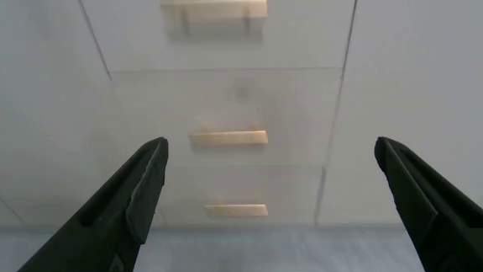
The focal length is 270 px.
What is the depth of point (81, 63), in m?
0.419
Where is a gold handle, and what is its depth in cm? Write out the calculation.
Position in the image: (255, 137)
Opposite edges: (191, 139), (267, 137)
Size in pixels = sqrt((267 - 191)^2 + (139 - 137)^2) = 76 px
Real size ≈ 14.2 cm
Depth = focal length * real size / size in pixels = 270 * 14.2 / 76 = 50.4 cm
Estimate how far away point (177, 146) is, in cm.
52.1
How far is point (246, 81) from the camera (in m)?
0.434
